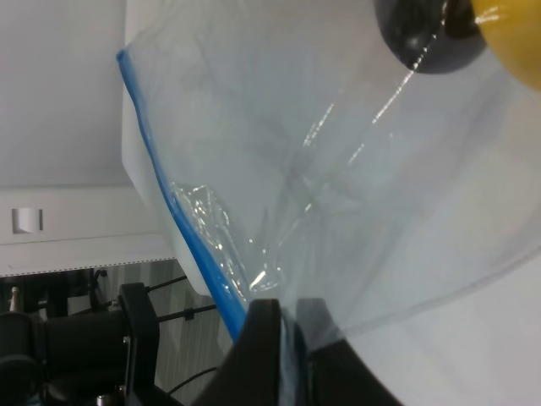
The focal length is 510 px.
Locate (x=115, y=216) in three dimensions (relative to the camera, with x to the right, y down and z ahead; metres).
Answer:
(-0.500, 0.035, 1.668)

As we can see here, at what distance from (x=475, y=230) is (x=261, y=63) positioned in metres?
0.226

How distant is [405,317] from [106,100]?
0.803 meters

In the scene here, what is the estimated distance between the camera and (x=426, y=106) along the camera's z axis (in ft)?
0.831

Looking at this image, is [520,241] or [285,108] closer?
[520,241]

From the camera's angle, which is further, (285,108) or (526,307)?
(285,108)

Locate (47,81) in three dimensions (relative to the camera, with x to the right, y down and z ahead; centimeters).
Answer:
(-37.6, -21.2, 87.6)

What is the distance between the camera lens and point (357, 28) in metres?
0.300

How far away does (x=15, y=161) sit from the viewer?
986mm

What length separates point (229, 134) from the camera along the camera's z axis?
0.438m

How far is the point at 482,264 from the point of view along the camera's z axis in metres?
0.230

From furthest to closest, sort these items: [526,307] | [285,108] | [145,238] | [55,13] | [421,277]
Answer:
[145,238], [55,13], [285,108], [421,277], [526,307]

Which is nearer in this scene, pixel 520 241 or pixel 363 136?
pixel 520 241

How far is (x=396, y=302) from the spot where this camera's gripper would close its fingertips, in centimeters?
16.3

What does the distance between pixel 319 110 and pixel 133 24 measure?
0.533 meters

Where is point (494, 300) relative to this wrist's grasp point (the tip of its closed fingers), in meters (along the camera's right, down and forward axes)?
(0.083, 0.006, 0.080)

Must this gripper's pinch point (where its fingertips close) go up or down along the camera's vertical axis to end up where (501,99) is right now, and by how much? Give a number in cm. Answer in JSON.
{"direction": "up", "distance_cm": 7.6}

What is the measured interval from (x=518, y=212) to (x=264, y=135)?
21.6 cm

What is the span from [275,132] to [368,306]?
153 mm

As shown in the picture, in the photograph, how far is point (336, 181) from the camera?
0.306 metres

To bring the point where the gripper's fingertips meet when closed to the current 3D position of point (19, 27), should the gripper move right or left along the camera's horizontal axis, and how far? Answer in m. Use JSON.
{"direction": "left", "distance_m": 0.391}

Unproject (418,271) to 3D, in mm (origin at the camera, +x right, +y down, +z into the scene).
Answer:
(76, 33, 258)

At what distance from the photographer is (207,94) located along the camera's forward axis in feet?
1.571

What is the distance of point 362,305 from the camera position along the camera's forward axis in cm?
28.5

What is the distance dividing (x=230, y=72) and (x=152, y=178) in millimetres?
322

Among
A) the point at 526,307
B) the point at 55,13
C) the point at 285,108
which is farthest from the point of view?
the point at 55,13

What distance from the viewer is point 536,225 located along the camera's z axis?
200 millimetres
